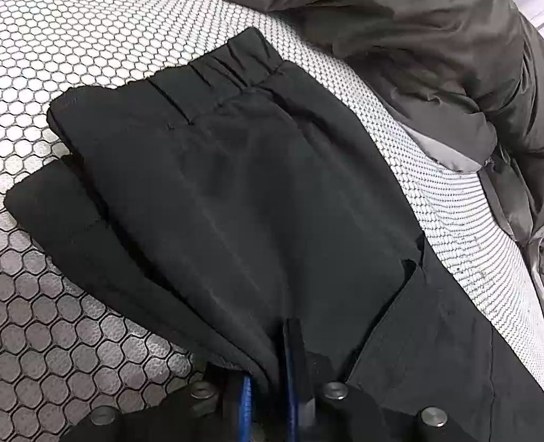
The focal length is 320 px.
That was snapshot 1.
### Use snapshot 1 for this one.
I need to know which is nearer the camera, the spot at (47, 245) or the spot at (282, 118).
The spot at (47, 245) sits closer.

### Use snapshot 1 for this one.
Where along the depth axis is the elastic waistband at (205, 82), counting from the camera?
About 18 cm from the camera.

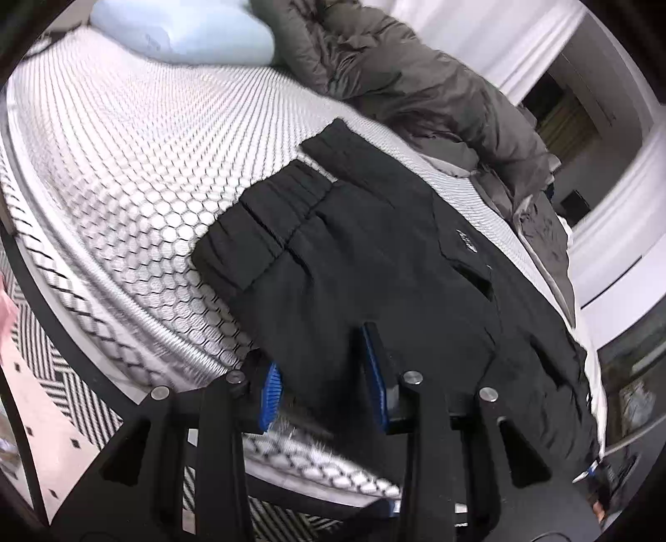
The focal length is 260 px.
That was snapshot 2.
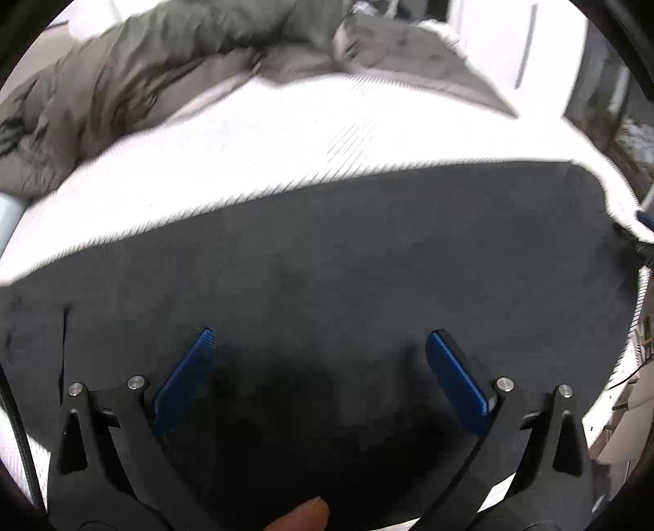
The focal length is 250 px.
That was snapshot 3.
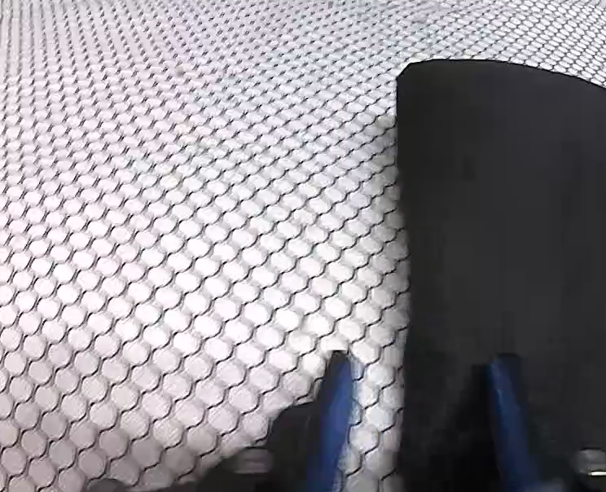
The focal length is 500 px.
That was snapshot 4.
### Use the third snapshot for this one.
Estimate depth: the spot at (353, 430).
The spot at (353, 430) sits about 12 cm away.

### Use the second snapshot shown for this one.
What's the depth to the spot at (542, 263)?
Depth: 70 cm.

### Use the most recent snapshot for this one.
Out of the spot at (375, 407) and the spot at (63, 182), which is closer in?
Looks like the spot at (375, 407).

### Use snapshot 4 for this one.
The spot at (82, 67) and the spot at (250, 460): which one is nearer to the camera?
It's the spot at (250, 460).

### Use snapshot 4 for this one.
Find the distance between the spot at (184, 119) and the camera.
Its depth is about 22 cm.

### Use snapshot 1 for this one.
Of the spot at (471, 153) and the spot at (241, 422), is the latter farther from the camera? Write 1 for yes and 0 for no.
0

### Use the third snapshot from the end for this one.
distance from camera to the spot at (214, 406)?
That's 6 cm.

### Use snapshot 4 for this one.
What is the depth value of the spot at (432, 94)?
Depth: 19 cm.

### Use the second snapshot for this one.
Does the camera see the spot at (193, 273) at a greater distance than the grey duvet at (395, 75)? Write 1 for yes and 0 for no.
0

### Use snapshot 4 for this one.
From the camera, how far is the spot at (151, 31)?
It's roughly 28 cm from the lens.

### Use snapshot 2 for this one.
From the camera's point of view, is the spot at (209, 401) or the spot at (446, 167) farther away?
The spot at (446, 167) is further away.

